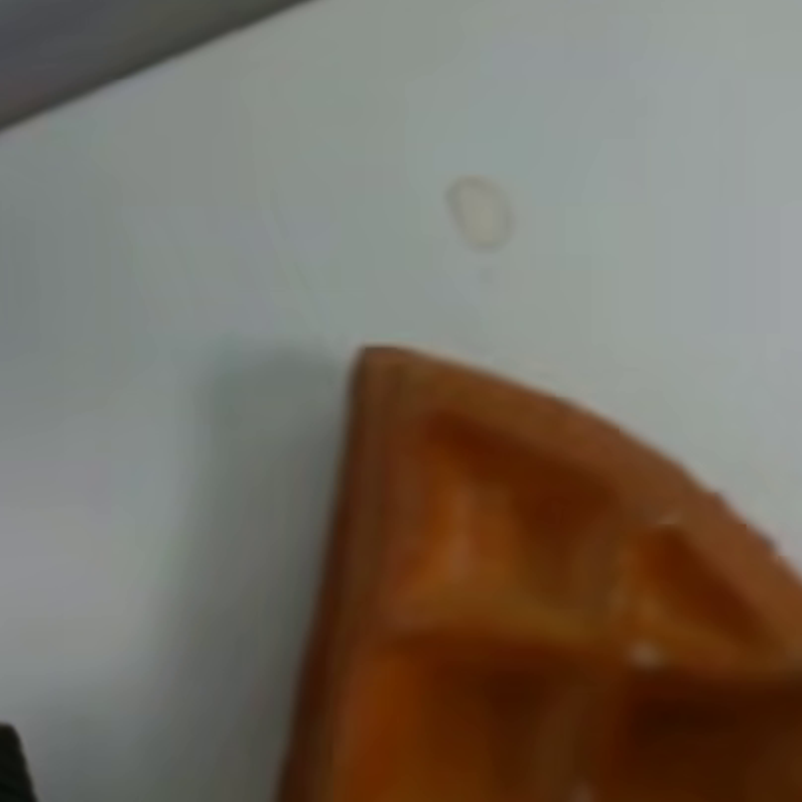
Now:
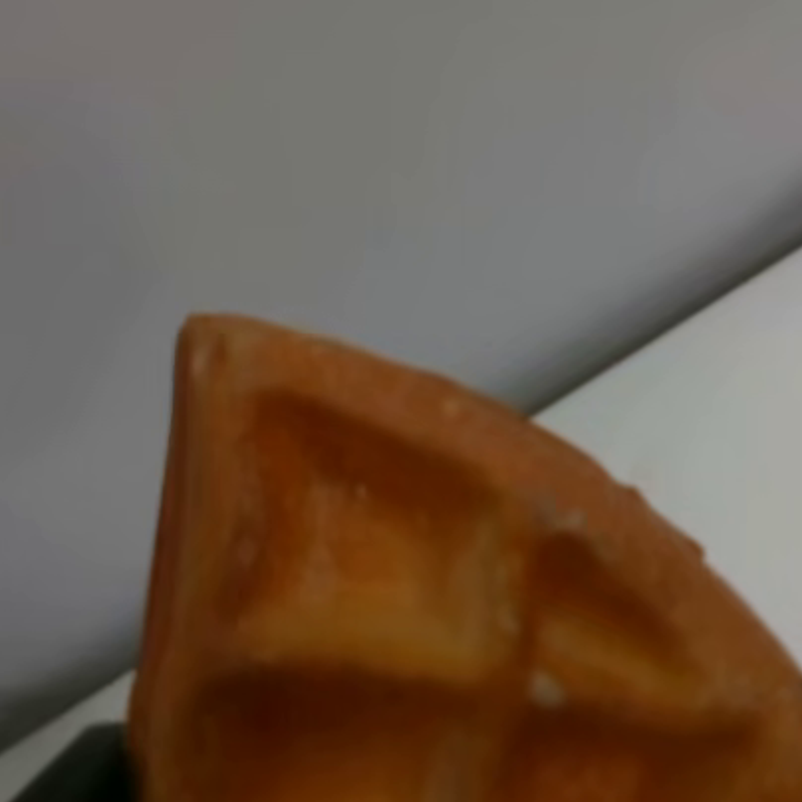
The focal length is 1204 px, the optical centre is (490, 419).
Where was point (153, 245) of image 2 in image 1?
out of view
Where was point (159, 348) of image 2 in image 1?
out of view
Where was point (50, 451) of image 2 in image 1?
out of view
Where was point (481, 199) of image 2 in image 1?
out of view
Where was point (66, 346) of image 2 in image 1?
out of view
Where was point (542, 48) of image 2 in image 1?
out of view
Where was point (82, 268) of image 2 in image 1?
out of view
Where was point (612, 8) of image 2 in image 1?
out of view
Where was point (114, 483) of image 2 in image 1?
out of view
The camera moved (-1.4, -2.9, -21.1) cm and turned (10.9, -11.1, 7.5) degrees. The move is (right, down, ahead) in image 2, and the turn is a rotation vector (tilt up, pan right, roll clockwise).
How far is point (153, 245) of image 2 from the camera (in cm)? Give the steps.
Same point in image 1: out of view, so can't triangulate
Estimated depth ~ 25.1 cm
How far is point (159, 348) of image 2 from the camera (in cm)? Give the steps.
Same point in image 1: out of view, so can't triangulate
Estimated depth ~ 28.2 cm
